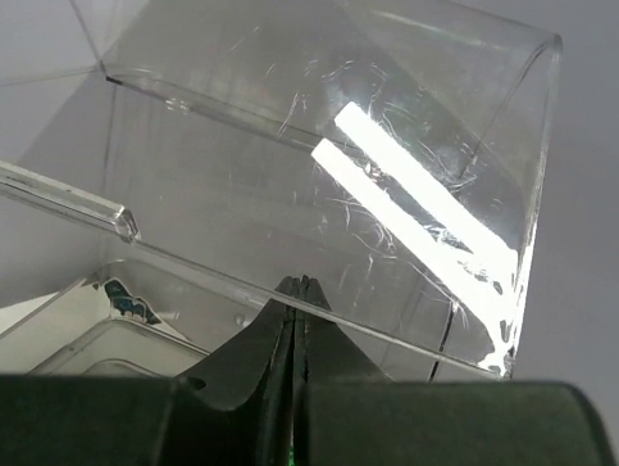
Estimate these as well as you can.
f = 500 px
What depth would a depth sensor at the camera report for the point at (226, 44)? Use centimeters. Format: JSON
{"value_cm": 34.1}
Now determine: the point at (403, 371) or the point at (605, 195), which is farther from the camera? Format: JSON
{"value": "point at (403, 371)"}
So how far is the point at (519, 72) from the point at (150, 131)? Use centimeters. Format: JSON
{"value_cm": 26.1}
